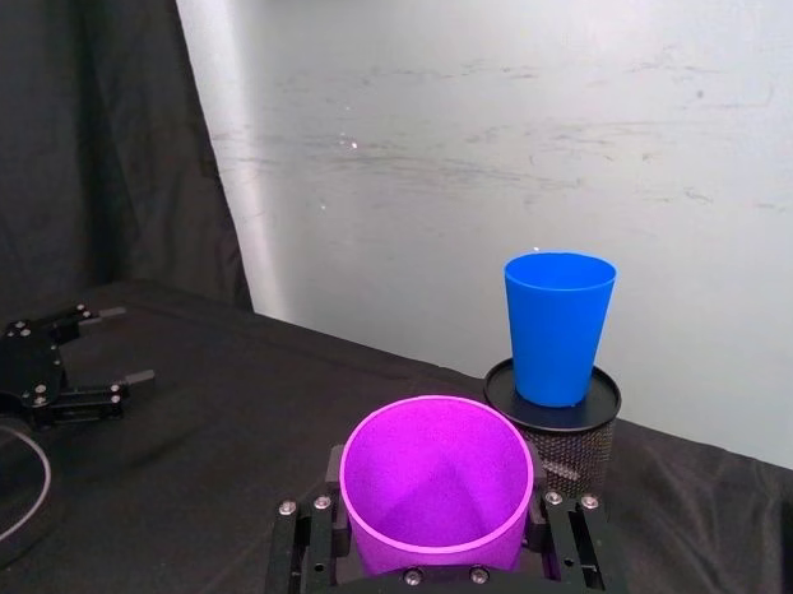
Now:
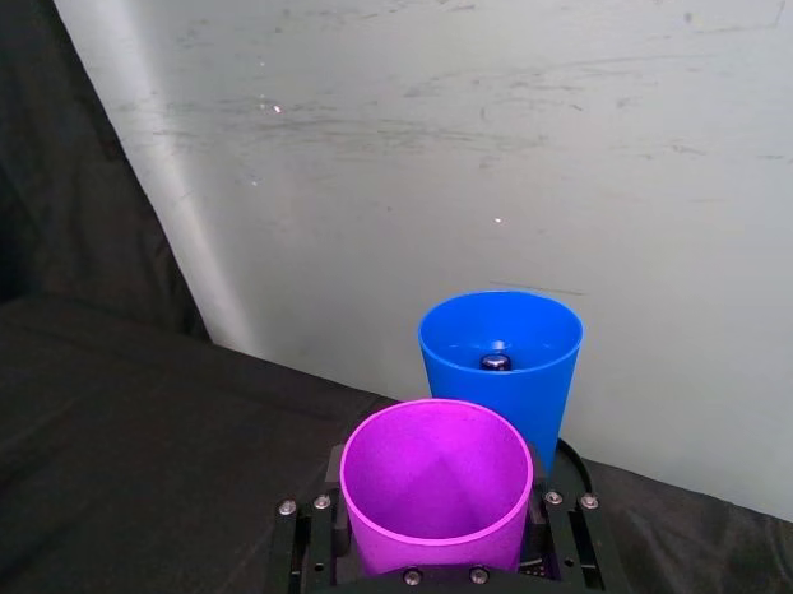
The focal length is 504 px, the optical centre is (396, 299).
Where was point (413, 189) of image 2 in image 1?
[465, 218]
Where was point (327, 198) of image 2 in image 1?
[387, 222]
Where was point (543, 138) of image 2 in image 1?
[580, 181]
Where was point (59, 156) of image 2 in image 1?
[166, 168]
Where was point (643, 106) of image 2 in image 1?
[663, 160]
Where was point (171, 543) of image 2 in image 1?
[279, 448]
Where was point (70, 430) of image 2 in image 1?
[182, 373]
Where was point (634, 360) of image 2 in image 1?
[648, 378]
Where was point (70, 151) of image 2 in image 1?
[176, 165]
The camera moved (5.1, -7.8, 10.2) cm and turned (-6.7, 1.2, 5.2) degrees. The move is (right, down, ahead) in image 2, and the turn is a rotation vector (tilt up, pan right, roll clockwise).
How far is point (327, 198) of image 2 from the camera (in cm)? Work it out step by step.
Match in image 1: (387, 222)
Lens distortion: small
Corrected for the turn = (387, 222) rotated by (6.7, -1.2, -5.2) degrees = (366, 162)
Disparity in x = 366 - 327 = 39 px
Pixels from centre = 366 - 396 = -30 px
Depth = (focal length * move right - pixels from centre * move ahead) / disparity = (504 * 5.1 - (-30) * 10.2) / 39 = (2570.4 - (-306)) / 39 = 2876.4 / 39 = 73.8 cm
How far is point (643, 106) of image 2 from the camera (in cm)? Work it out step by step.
Match in image 1: (663, 160)
Lens distortion: small
Corrected for the turn = (663, 160) rotated by (6.7, -1.2, -5.2) degrees = (644, 72)
Disparity in y = 72 - 106 = -34 px
Pixels from centre = 72 - 299 = -227 px
Depth = (focal length * move down - pixels from centre * move ahead) / disparity = (504 * (-7.8) - (-227) * 10.2) / (-34) = (-3931.2 - (-2315.4)) / (-34) = -1615.8 / (-34) = 47.5 cm
